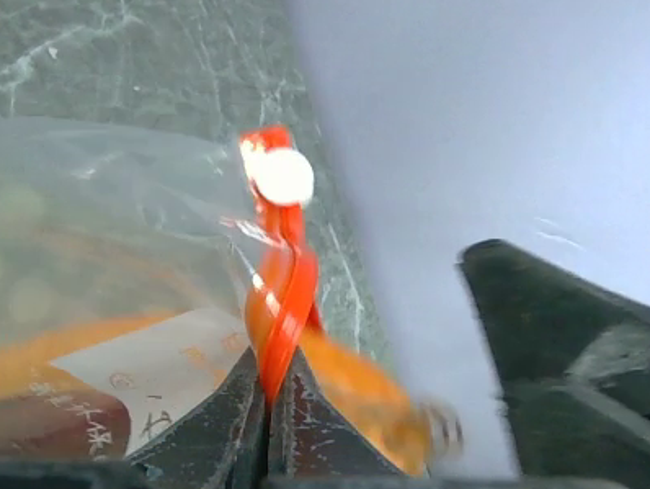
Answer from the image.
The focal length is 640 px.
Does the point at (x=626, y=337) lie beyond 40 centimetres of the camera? nope
